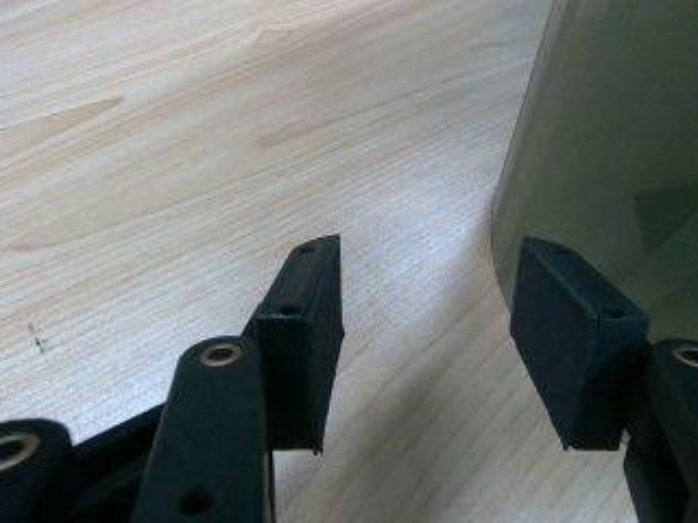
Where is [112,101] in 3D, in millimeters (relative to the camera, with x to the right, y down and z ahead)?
(-97, -66, 203)

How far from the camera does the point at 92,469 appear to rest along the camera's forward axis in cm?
6.6

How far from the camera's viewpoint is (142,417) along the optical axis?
0.072m

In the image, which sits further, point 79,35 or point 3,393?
point 79,35

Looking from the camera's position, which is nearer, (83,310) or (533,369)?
(533,369)

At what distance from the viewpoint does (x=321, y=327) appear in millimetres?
84

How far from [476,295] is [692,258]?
72 mm

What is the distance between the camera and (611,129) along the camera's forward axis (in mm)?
98

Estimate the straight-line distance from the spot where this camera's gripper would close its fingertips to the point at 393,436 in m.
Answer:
0.051

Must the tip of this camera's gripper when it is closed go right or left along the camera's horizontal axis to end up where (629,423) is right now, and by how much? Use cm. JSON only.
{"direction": "right", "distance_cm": 2.6}

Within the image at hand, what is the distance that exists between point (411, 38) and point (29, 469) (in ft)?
0.755

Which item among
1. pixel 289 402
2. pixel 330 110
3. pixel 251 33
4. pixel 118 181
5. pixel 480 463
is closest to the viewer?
pixel 289 402

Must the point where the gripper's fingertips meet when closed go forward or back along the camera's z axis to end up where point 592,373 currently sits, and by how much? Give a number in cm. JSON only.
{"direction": "back", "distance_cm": 4.0}

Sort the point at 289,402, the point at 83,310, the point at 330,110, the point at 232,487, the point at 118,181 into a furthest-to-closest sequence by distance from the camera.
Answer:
the point at 330,110
the point at 118,181
the point at 83,310
the point at 289,402
the point at 232,487

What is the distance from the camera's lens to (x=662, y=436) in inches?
2.50

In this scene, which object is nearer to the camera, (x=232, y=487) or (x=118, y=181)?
(x=232, y=487)

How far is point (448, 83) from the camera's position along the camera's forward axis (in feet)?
0.703

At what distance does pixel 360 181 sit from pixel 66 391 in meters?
0.118

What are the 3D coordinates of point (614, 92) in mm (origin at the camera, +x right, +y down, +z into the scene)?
(55, -35, 94)

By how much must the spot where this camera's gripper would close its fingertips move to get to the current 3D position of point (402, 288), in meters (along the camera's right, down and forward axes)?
(0.000, 0.002, 0.049)

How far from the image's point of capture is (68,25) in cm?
22.8

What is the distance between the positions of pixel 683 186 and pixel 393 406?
95mm

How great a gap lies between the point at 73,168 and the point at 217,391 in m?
0.157

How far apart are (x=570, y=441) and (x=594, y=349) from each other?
0.70 inches

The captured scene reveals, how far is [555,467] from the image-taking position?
0.133 metres

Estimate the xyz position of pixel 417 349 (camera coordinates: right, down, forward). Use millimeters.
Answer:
(22, 28, 151)

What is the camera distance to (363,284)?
162mm
